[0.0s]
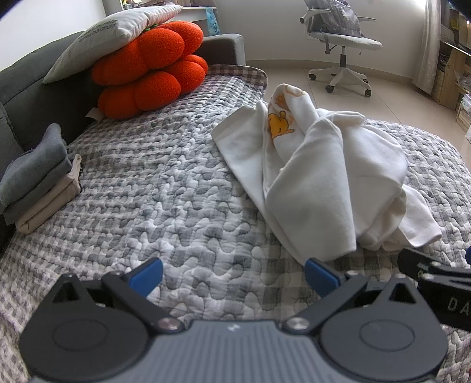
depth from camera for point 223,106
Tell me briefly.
Estimated at 520 mm.
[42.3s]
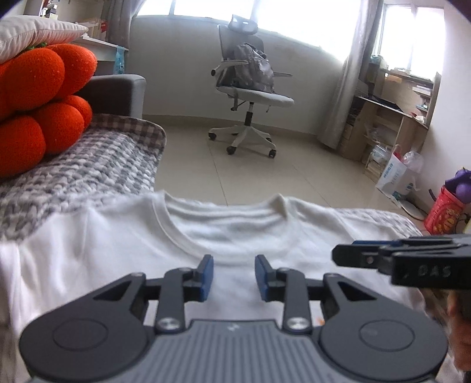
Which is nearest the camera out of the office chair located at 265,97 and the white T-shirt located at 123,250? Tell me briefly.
Closer: the white T-shirt
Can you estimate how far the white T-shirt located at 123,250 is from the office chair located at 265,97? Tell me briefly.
Estimated: 1426 mm.
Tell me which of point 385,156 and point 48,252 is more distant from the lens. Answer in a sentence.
The more distant is point 385,156.
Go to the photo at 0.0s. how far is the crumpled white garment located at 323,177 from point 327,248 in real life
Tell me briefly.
Roughly 55 mm.
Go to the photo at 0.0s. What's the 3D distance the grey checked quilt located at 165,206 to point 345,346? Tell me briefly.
Looks like 264 mm.
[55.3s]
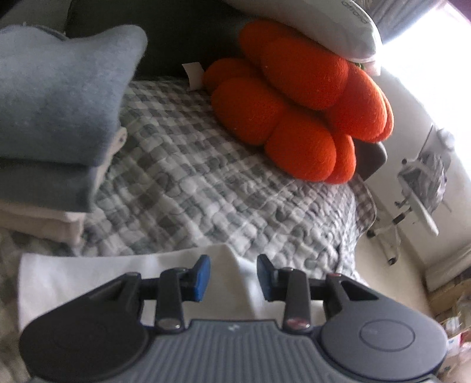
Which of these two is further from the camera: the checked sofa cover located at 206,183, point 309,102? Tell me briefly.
Probably point 309,102.
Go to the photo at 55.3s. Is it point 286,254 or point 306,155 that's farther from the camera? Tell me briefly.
Point 306,155.
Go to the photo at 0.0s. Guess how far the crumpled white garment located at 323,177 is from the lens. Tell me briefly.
About 163 mm from the camera.
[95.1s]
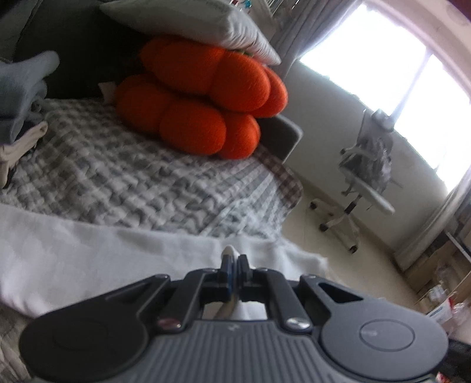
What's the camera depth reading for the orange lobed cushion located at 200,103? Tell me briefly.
About 387 mm from the camera.
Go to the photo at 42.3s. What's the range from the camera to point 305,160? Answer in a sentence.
That's 1719 mm.
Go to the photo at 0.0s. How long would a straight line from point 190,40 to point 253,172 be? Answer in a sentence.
The distance is about 502 mm.
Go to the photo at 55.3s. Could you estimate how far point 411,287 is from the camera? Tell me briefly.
Somewhere near 1373 mm.
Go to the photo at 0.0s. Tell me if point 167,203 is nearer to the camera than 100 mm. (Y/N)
N
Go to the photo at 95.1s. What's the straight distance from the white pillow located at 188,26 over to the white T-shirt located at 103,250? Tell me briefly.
Roughly 386 mm in a straight line.
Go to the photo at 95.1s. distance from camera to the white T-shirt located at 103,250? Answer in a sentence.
I'd estimate 163 mm.
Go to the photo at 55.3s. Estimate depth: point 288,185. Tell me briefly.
Depth: 344 mm.
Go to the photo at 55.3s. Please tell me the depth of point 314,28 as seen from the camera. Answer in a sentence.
It's roughly 223 mm from the lens.
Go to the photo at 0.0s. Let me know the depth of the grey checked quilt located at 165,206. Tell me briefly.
278 mm or so.
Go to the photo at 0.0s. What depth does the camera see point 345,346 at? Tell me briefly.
Maybe 46 mm.
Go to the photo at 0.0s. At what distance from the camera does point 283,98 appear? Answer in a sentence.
Point 283,98 sits about 263 mm away.
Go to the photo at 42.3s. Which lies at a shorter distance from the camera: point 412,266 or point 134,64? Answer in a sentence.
The closer one is point 412,266.
